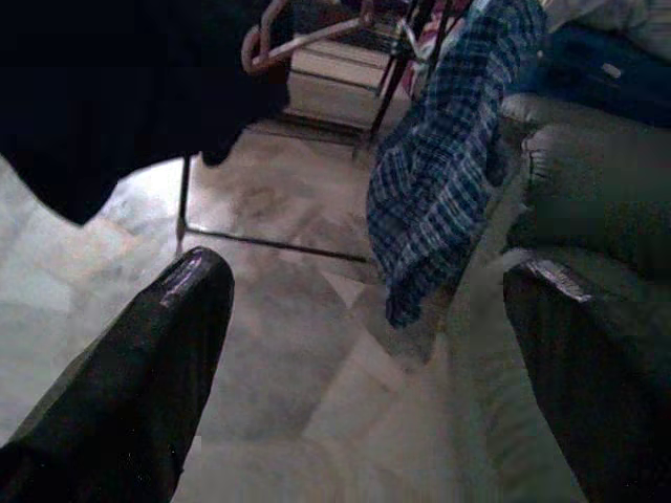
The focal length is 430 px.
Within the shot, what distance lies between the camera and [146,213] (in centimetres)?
109.4

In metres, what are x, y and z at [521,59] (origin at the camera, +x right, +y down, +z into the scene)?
(0.198, -0.200, 0.452)

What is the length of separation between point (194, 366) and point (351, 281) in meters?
0.977

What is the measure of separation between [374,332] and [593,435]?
35.07 inches

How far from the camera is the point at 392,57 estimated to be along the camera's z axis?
132.4 cm

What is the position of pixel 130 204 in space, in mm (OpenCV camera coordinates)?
(-537, -109, 1107)

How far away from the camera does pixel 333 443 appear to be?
2.472 ft

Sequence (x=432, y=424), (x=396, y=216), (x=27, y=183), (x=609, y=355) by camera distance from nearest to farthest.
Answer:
(x=609, y=355)
(x=27, y=183)
(x=396, y=216)
(x=432, y=424)

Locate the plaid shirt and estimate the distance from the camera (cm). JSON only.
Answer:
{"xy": [451, 177], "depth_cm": 47.0}

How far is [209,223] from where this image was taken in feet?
3.647

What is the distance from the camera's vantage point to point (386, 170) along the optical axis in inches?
22.56

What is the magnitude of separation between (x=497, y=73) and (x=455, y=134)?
76 mm

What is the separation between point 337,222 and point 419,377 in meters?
0.509

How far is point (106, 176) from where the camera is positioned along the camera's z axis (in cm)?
46.5

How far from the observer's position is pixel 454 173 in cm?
46.8

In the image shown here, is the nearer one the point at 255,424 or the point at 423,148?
the point at 423,148

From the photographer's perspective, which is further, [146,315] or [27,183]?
[27,183]

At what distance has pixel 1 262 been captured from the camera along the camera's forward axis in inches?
35.03

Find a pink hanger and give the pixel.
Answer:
(303, 31)

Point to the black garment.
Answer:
(105, 93)
